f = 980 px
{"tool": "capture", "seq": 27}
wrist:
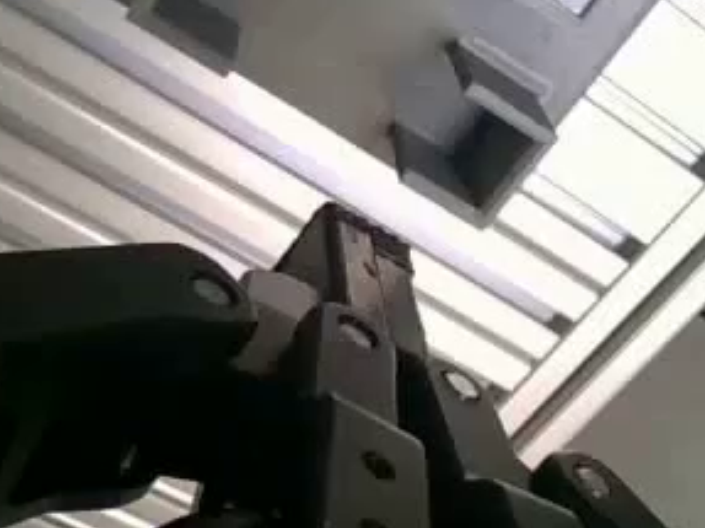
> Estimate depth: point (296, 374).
10.3 centimetres.
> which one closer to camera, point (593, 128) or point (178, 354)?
Point (178, 354).
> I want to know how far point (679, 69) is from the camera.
33.2 centimetres.
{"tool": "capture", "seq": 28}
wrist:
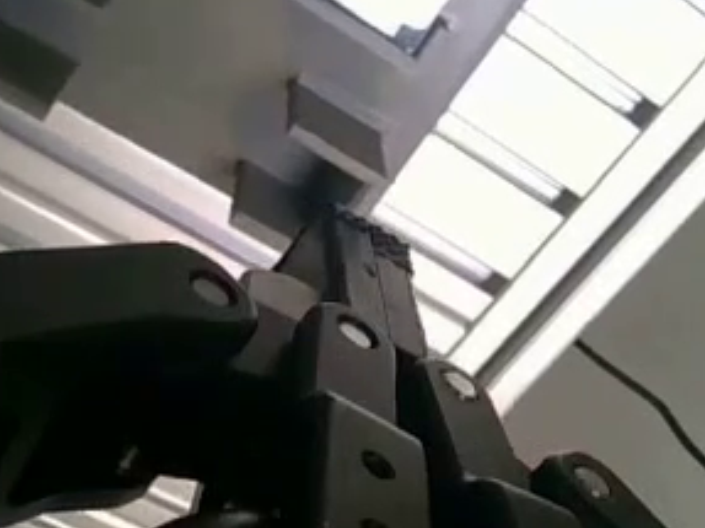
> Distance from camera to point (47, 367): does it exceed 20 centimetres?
No.
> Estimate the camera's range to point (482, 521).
9.5 centimetres.
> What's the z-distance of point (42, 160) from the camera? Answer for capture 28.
32.7 centimetres.
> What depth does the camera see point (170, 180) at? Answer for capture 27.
34.1 centimetres.
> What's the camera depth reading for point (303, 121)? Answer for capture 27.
33.3 centimetres.
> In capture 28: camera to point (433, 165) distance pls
33.5 centimetres.
